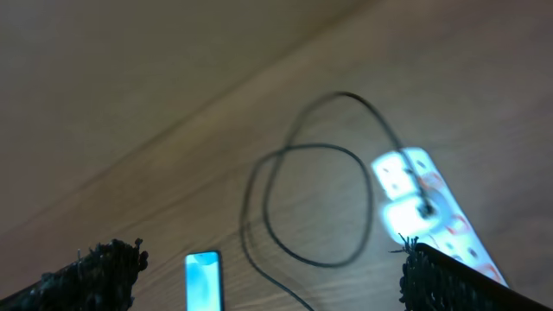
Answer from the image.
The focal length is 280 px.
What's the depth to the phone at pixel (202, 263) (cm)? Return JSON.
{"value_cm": 48.2}
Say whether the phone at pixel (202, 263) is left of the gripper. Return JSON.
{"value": true}
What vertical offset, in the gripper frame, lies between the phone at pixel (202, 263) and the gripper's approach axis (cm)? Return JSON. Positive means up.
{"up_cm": -30.0}
